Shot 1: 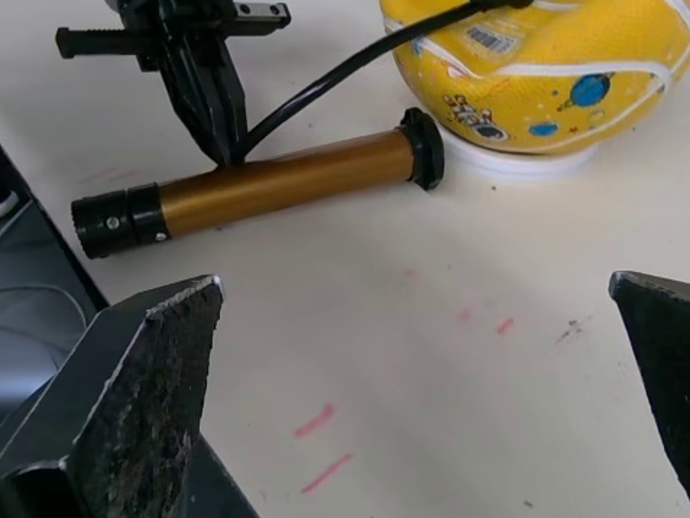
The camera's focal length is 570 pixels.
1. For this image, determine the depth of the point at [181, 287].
0.092 m.
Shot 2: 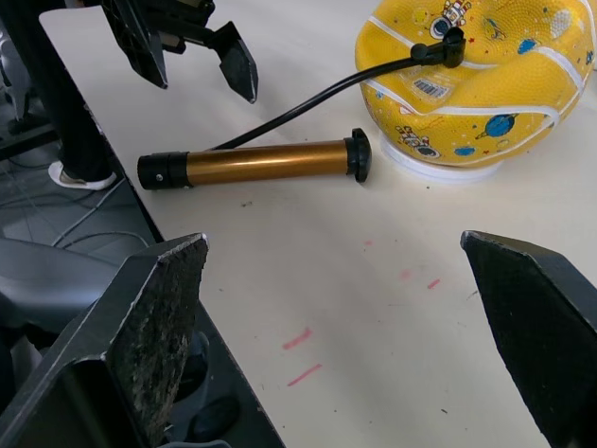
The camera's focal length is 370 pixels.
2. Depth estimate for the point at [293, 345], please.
0.227 m.
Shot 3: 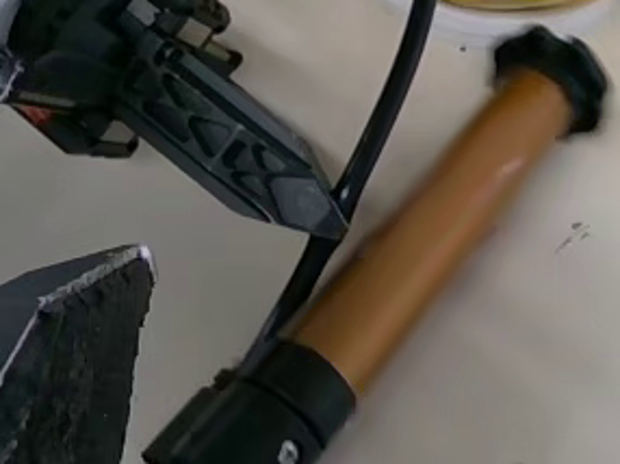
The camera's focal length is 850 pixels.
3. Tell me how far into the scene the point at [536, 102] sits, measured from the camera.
0.278 m.
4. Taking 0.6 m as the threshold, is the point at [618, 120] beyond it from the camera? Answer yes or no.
No.
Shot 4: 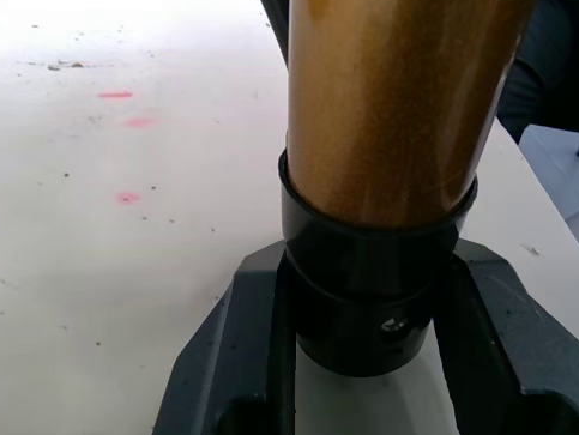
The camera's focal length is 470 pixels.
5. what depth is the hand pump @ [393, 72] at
0.051 m.
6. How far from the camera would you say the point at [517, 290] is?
0.070 m.
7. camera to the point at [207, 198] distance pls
0.132 m.
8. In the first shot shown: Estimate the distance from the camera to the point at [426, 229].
0.306 m.
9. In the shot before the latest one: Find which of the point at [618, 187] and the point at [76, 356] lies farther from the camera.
The point at [618, 187].
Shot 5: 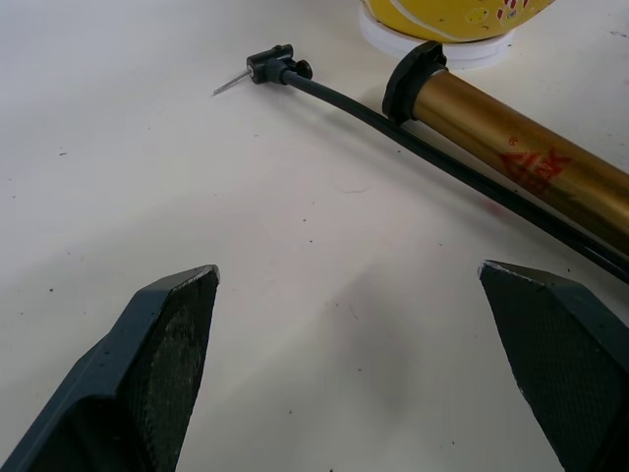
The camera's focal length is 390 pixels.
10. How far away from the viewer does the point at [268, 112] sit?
0.213 m.
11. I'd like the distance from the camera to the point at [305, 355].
0.131 m.
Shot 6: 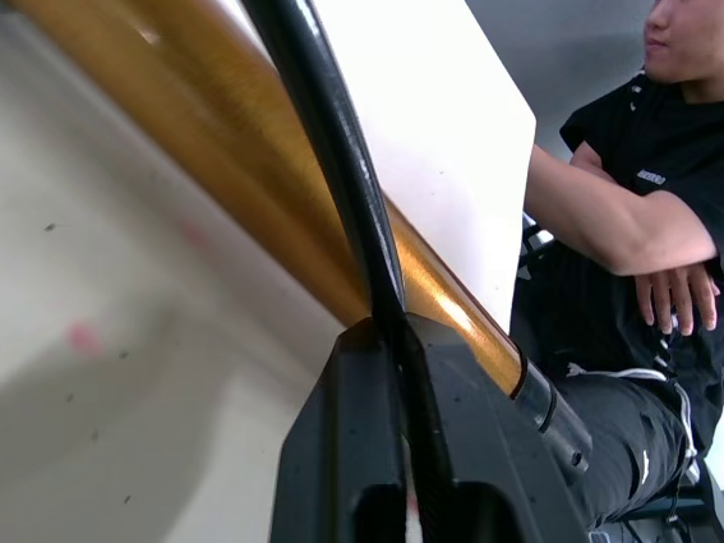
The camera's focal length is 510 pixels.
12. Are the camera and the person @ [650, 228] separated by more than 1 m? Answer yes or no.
No.
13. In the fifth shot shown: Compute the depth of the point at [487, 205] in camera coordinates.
0.181 m.
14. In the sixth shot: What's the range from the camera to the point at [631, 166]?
0.821 m.
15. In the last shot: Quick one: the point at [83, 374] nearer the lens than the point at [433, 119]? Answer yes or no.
Yes.
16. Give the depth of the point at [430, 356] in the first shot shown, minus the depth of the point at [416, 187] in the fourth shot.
0.194 m.
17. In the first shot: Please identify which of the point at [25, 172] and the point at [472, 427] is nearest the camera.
The point at [472, 427].
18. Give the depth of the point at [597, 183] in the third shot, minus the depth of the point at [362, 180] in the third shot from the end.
0.237 m.
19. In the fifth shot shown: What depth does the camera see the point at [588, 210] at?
0.156 m.
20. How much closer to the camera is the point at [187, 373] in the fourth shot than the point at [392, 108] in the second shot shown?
0.209 m.
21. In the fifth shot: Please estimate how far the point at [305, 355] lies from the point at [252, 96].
0.154 m.
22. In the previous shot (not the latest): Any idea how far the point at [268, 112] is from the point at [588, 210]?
0.159 m.
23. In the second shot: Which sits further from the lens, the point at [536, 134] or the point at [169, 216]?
The point at [169, 216].
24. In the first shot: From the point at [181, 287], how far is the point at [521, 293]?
0.216 m.
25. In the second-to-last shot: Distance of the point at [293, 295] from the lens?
0.145 m.
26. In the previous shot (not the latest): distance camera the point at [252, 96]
0.222 m.
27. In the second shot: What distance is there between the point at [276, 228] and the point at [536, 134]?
0.201 m.
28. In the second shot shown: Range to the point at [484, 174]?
0.317 m.
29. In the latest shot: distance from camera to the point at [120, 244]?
0.102 m.
